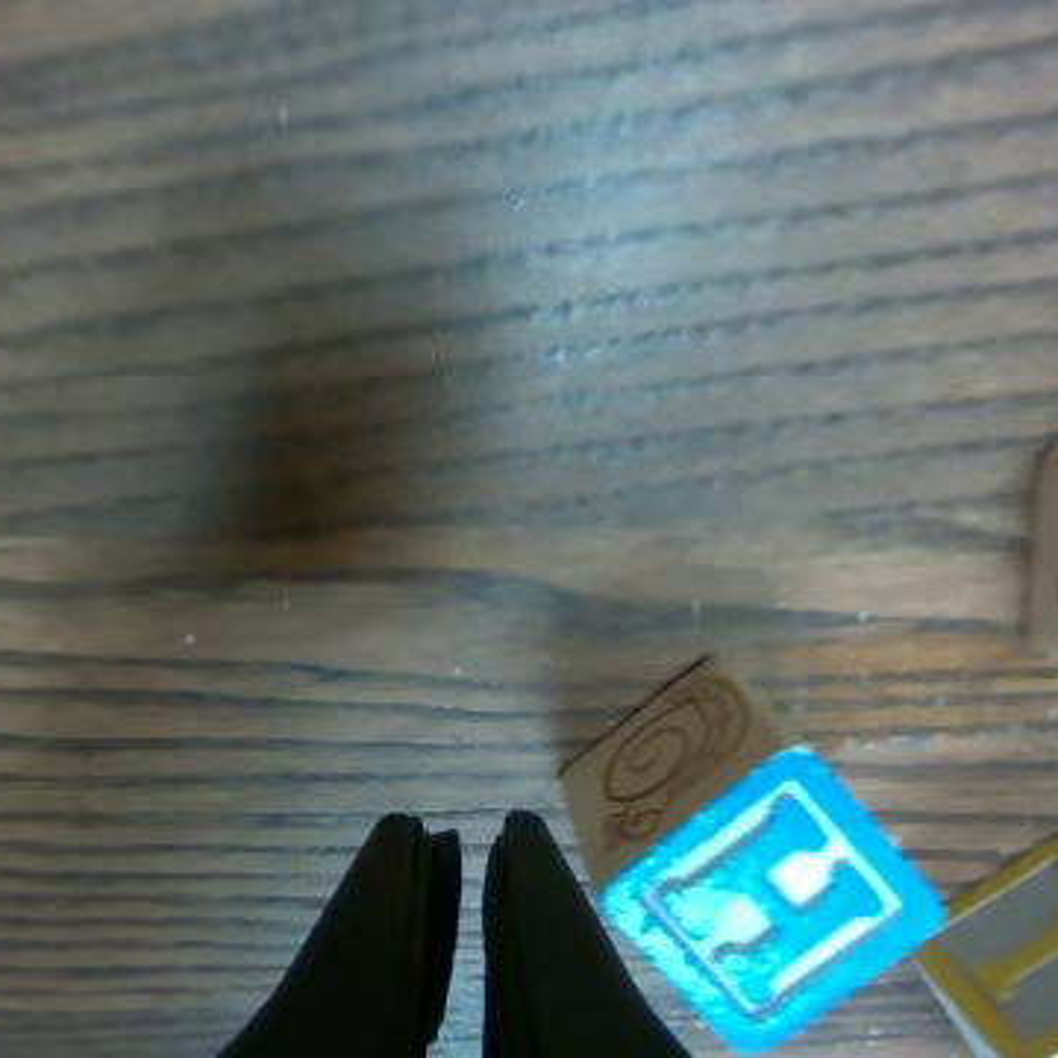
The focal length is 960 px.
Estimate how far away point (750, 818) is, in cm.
10.6
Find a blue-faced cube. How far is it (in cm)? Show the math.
Position in the image: (756, 880)
Endpoints: (637, 945), (836, 779)
Apparent size = sqrt((836 - 637)^2 + (945 - 779)^2) = 259 px
Physical size ≈ 2.9 cm
Distance from the camera = focal length * physical size / apparent size = 960 * 2.9 / 259 = 10.7 cm
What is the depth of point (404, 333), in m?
0.127
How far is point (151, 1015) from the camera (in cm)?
14.3
